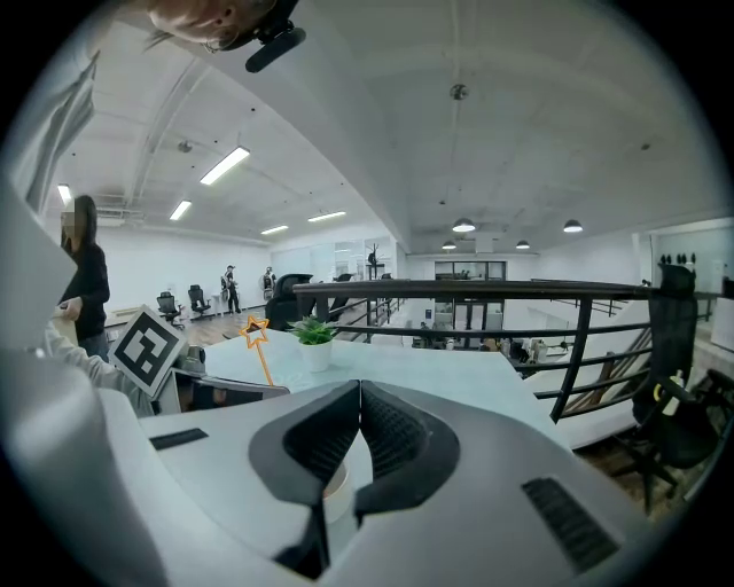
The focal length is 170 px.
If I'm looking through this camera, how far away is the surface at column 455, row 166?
2.91 meters
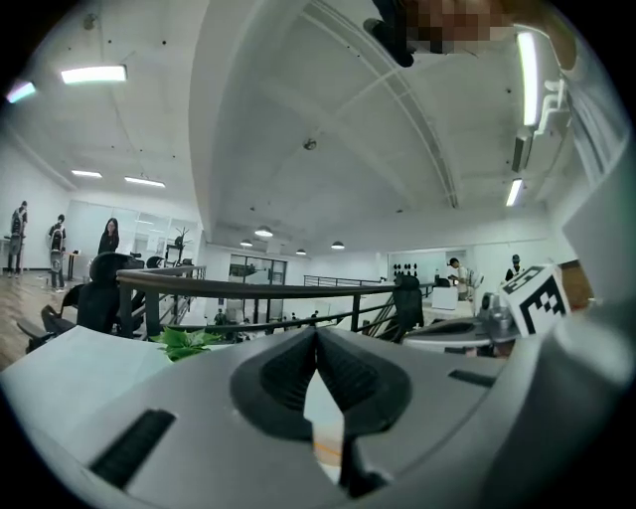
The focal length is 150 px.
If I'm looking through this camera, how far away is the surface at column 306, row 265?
6.56 meters
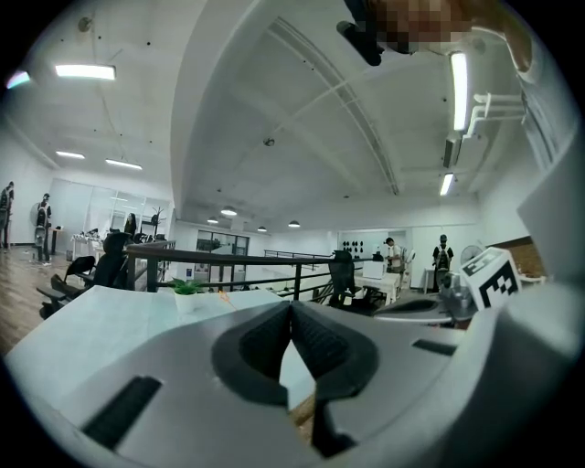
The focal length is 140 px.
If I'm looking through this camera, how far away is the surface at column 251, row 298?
0.86 meters
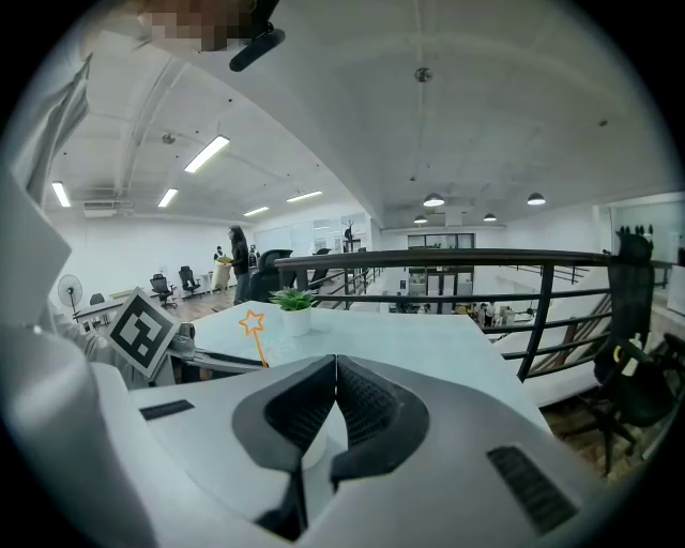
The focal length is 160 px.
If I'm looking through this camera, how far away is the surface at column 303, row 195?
4.82 meters
